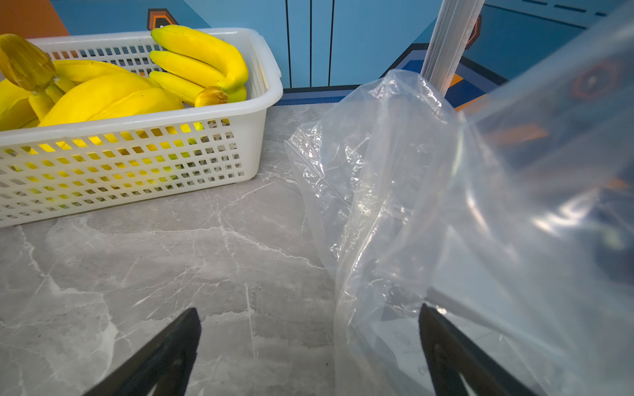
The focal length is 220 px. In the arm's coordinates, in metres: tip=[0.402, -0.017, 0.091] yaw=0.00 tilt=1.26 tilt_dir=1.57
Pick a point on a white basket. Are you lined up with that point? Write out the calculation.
White basket: pixel (73, 168)
Going straight down, the gripper lands at: (311, 363)
Gap right in the image ≈ -0.198 m
Gap up in the image ≈ 0.109 m
Image right, in the arm's axes = (cos(yaw), sin(yaw)) = (cos(0.00), sin(0.00)) = (1.000, 0.000)
Image up, in the arm's axes = (-sin(yaw), cos(yaw)) = (0.000, 1.000)
Move = gap right · image right + gap up · image up = -0.198 · (1.000, 0.000) + 0.109 · (0.000, 1.000) = (-0.198, 0.109) m
Target = tip + move = (0.402, -0.017) + (-0.198, 0.109) = (0.204, 0.092) m
Distance to move = √((-0.198)² + 0.109²) = 0.226 m
Lined up (within 0.02 m)? 0.226 ≥ 0.02, so no
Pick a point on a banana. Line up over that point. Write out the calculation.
Banana: pixel (183, 40)
Going straight down, the gripper lands at: (311, 363)
Gap right in the image ≈ -0.178 m
Gap up in the image ≈ 0.319 m
Image right, in the arm's axes = (cos(yaw), sin(yaw)) = (cos(0.00), sin(0.00)) = (1.000, 0.000)
Image up, in the arm's axes = (-sin(yaw), cos(yaw)) = (0.000, 1.000)
Move = gap right · image right + gap up · image up = -0.178 · (1.000, 0.000) + 0.319 · (0.000, 1.000) = (-0.178, 0.319) m
Target = tip + move = (0.402, -0.017) + (-0.178, 0.319) = (0.224, 0.302) m
Distance to move = √((-0.178)² + 0.319²) = 0.365 m
Lined up before moving (within 0.02 m)? 0.365 ≥ 0.02, so no
